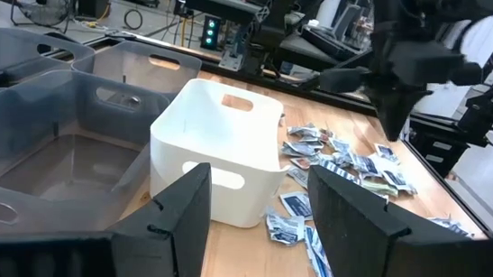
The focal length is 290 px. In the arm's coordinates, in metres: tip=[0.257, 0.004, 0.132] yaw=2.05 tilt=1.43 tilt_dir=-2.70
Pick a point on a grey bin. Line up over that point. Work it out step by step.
Grey bin: pixel (48, 148)
Spot straight below the gripper: below the picture
Error right in the picture ≈ -0.209 m
Error up in the picture ≈ 0.220 m
Picture right, in the arm's axes = (cos(yaw), sin(yaw)) = (cos(2.05), sin(2.05)) = (-0.461, 0.887)
Picture up, in the arm's axes = (-sin(yaw), cos(yaw)) = (-0.887, -0.461)
Move = error right · picture right + error up · picture up = -0.209 · (-0.461, 0.887) + 0.220 · (-0.887, -0.461) = (-0.099, -0.287) m
Goal = tip + move = (0.257, 0.004) + (-0.099, -0.287) = (0.158, -0.283) m
Distance to move = √((-0.099)² + (-0.287)²) = 0.304 m
Lined up already (within 0.02 m)? 0.304 ≥ 0.02, so no
